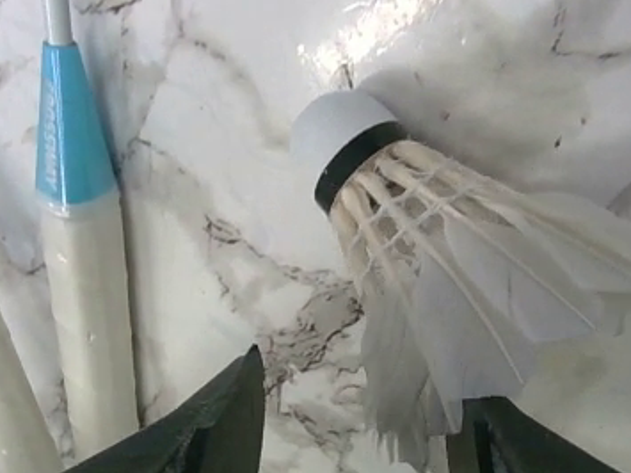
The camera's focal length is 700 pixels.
Which one's nearer, the spot at x=313, y=239 or the spot at x=482, y=228? Answer: The spot at x=482, y=228 sits closer.
In this picture, how far from the camera is the spot at x=203, y=233? Answer: 8.8 inches, roughly.
Give the depth of the spot at x=139, y=56 relative to the camera. Answer: 8.1 inches from the camera.
Tell me the distance from the viewpoint to the spot at x=512, y=415. Answer: Somewhere near 4.2 inches.
Depth to the spot at x=384, y=324, please. Answer: Close to 5.5 inches.
